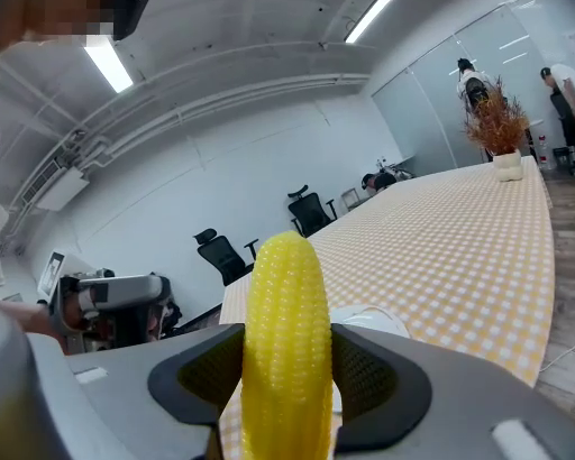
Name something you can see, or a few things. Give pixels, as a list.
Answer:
- dried plant (499,122)
- yellow corn cob (285,362)

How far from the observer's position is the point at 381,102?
2.828 metres

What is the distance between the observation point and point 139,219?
79.74 inches

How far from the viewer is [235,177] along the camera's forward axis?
2.438 meters

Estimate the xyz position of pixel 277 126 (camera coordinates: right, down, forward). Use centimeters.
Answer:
(-16.2, -177.1, 264.5)

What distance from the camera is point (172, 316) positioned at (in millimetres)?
1587

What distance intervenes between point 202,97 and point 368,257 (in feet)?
10.294

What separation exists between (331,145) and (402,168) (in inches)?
65.48

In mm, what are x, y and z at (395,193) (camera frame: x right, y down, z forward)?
(542, -187, 760)

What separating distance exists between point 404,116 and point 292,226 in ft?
10.098

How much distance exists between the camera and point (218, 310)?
2269mm

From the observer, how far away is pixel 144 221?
2.045 meters

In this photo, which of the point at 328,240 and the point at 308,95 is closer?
the point at 328,240

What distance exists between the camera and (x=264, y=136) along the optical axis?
257.5 cm

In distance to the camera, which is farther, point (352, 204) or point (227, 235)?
point (352, 204)

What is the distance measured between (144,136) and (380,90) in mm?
4206

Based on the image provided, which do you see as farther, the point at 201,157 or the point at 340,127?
the point at 340,127

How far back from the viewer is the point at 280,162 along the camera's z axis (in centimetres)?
263.5
